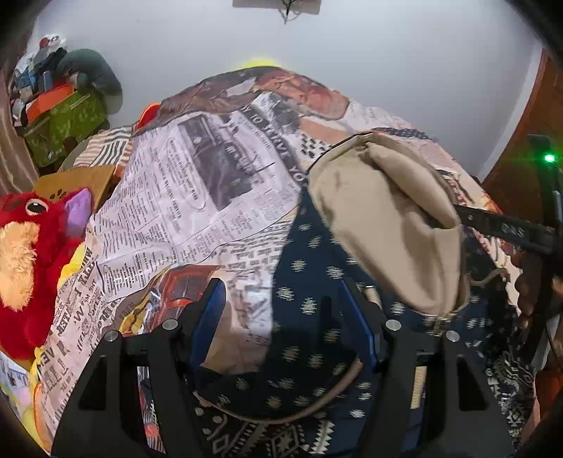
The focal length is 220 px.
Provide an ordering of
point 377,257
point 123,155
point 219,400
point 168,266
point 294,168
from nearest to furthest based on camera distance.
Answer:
point 219,400, point 377,257, point 168,266, point 294,168, point 123,155

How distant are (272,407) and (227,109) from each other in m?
0.404

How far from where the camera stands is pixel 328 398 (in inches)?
4.82

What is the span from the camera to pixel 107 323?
0.144 metres

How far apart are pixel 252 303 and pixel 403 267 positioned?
0.126 metres

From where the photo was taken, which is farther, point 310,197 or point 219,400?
point 310,197

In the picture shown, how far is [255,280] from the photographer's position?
6.76 inches

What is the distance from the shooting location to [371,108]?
42.1cm

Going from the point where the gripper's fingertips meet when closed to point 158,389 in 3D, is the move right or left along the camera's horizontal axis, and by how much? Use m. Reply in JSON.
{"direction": "left", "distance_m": 0.036}

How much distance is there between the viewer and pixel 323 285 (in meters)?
0.156

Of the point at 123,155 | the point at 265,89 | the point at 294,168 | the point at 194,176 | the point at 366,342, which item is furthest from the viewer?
the point at 123,155

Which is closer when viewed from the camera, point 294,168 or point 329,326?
point 329,326

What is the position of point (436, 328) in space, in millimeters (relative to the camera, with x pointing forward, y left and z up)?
(126, -124, -81)

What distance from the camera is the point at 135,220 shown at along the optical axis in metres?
0.228

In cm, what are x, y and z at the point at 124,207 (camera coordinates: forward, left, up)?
(23.3, 21.2, 2.6)

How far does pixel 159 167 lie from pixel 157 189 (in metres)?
0.036

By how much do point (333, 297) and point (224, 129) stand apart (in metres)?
0.286

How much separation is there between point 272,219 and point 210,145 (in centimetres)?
14.7

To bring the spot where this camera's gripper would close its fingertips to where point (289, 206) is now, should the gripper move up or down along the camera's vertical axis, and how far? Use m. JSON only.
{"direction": "up", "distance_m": 0.061}

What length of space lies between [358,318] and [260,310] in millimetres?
97

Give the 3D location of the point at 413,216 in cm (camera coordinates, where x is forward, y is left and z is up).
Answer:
(18.7, -13.1, 1.1)

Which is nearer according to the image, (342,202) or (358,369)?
(358,369)

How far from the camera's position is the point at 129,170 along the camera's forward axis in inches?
10.42

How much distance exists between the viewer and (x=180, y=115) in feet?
1.001

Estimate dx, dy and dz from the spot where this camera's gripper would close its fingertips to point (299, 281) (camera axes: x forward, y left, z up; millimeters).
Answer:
(29, -13, -6)

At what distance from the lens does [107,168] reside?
0.404 meters

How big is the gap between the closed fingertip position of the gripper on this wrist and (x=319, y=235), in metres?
0.067
